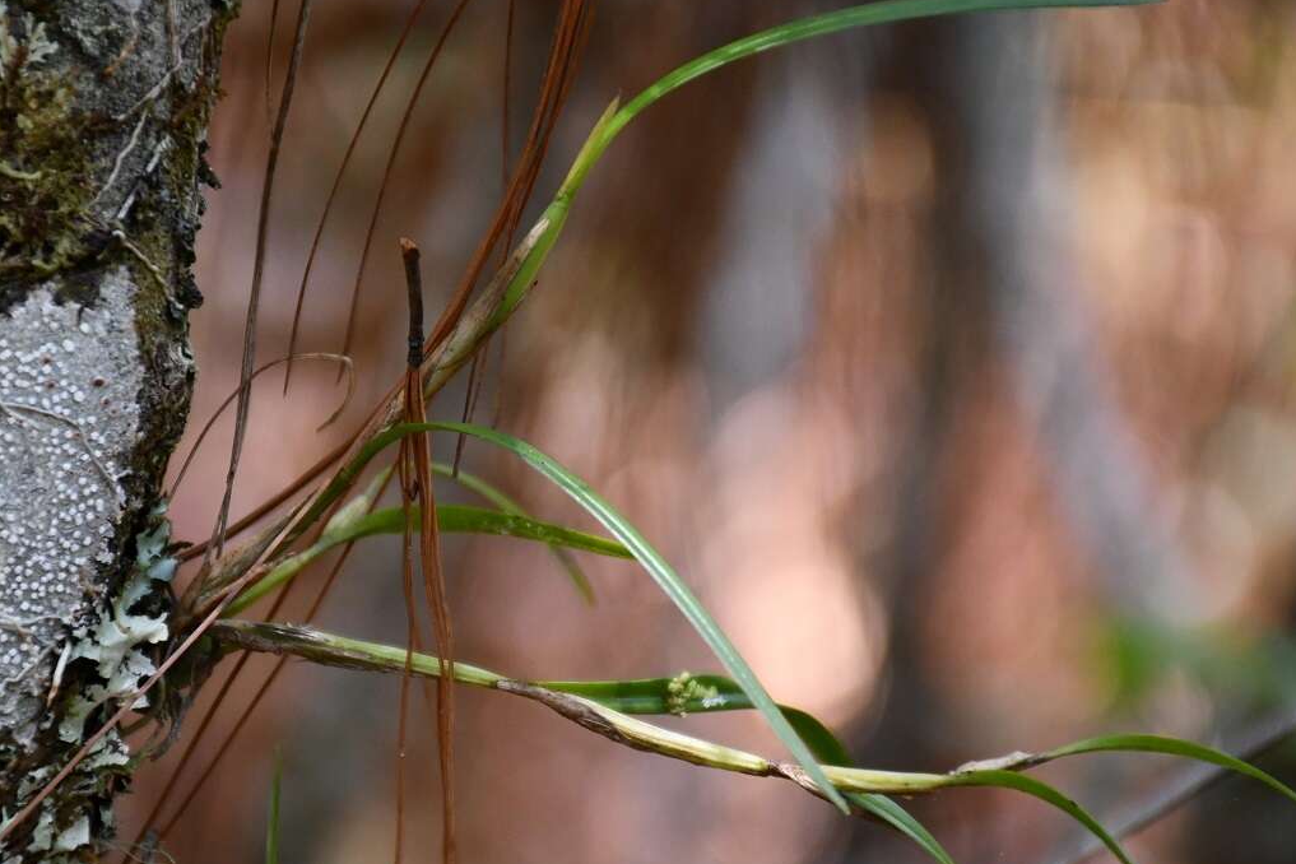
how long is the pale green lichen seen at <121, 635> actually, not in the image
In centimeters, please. 3.5
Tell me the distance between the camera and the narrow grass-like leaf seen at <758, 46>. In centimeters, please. 24.0
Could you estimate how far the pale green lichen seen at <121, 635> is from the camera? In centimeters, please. 23.9
